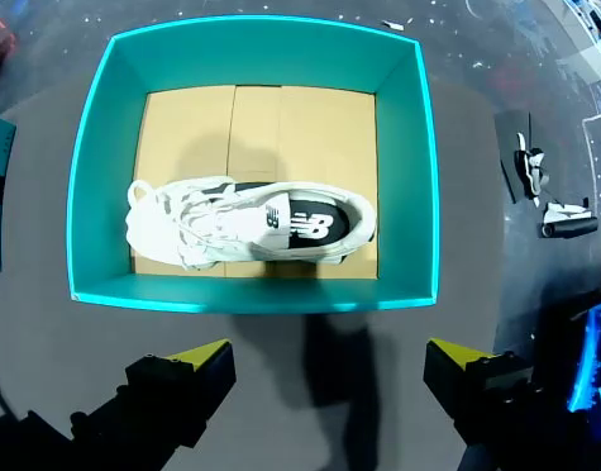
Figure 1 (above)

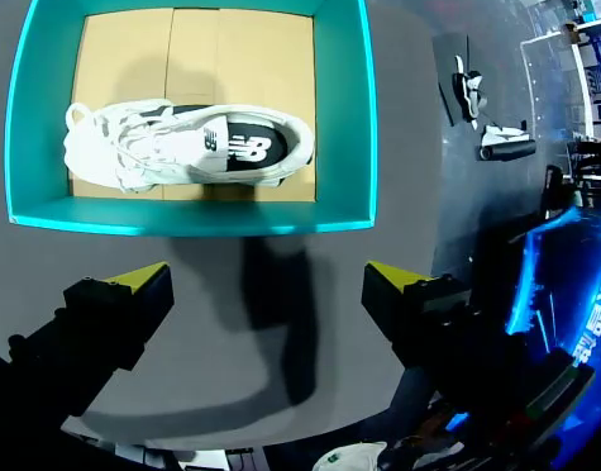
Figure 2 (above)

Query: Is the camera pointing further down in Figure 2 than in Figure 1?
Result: yes
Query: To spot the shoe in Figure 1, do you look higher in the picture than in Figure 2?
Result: no
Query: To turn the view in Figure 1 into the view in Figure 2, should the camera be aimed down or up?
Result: down
